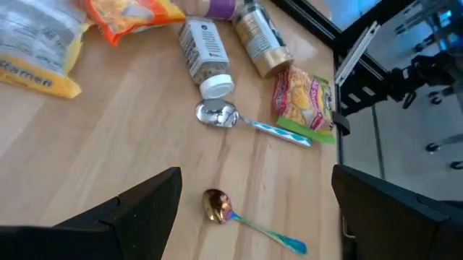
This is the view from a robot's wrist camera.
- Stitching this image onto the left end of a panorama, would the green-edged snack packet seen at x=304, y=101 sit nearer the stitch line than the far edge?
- Yes.
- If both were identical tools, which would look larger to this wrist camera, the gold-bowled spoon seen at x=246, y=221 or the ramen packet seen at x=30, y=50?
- The ramen packet.
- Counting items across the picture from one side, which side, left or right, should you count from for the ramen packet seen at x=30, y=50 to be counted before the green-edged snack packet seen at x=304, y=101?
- Left.
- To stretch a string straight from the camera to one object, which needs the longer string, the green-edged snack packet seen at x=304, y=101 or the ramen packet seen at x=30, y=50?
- The green-edged snack packet.
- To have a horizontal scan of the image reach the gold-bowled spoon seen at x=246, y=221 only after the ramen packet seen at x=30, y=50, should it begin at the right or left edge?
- Left.
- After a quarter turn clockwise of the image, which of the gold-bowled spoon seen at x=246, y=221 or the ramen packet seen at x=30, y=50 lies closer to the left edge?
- The gold-bowled spoon.
